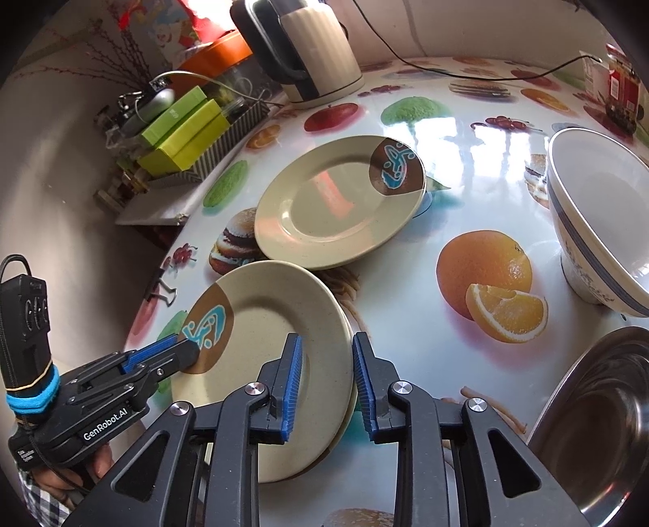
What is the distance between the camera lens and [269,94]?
1.611ft

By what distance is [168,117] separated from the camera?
1.092ft

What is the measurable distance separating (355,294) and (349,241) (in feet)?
0.117

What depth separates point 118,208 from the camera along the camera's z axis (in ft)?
2.279

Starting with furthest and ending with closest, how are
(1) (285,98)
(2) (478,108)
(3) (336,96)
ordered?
(1) (285,98) → (3) (336,96) → (2) (478,108)

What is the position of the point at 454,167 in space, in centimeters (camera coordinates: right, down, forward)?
(11.0, -9.1, 17.5)

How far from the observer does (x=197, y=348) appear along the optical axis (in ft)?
0.544

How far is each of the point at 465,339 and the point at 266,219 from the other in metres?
0.178

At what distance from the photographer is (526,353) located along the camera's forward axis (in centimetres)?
9.7

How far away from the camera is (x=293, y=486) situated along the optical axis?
11.0cm

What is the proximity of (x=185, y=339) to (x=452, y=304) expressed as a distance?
181 mm

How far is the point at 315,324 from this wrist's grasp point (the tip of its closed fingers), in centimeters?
1.4

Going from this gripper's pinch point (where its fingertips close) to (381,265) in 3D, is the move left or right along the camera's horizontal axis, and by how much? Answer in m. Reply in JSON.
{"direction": "right", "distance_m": 0.037}

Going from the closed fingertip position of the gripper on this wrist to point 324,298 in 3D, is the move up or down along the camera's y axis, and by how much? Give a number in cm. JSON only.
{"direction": "up", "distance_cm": 2.4}

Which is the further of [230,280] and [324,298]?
[230,280]

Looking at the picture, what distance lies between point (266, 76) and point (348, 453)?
0.709 m

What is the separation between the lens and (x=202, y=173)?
0.375m

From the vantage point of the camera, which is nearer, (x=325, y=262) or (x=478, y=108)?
(x=325, y=262)

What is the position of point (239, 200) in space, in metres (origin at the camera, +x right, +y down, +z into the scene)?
(-0.102, -0.091, 0.280)

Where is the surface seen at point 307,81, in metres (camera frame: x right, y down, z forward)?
(-0.026, -0.305, 0.305)

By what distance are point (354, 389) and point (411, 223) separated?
0.119 meters

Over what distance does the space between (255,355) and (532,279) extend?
185 millimetres

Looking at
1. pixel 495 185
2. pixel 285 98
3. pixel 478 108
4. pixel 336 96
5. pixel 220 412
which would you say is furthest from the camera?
pixel 285 98

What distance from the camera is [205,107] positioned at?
357 millimetres

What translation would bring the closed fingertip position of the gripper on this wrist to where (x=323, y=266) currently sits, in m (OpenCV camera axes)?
(-0.001, -0.042, 0.024)

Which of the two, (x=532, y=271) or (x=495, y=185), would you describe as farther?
(x=495, y=185)

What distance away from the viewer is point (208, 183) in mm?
382
